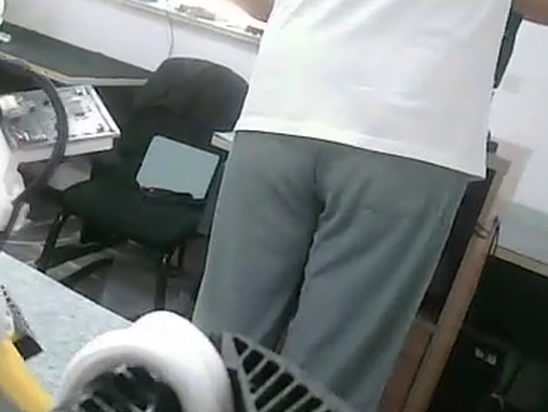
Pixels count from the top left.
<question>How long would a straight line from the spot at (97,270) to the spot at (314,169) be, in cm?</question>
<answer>141.2 cm</answer>
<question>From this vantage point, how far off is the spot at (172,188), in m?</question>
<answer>1.989 m</answer>
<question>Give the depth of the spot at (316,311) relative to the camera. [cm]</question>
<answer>97.9 cm</answer>
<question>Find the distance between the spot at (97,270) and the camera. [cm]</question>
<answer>216.0 cm</answer>
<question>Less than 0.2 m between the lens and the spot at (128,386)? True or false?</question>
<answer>true</answer>
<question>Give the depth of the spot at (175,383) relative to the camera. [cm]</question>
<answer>11.4 cm</answer>
